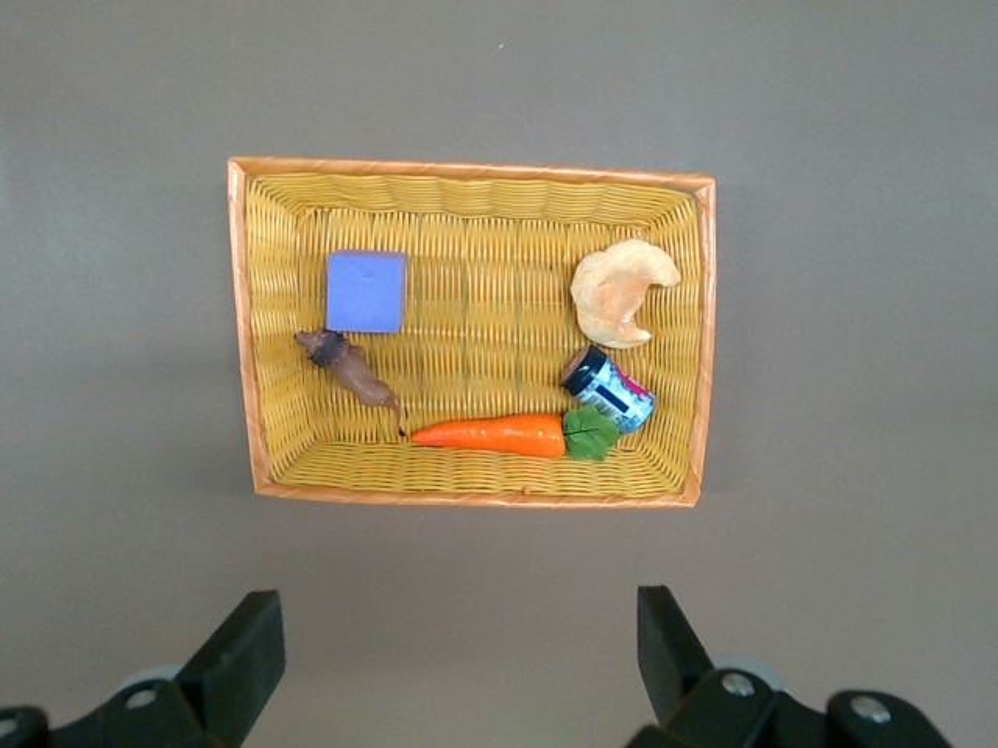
The basket at <493, 237> has a width of 15.4 in.
The camera sees the basket at <493, 237> at a depth of 21.3 in.
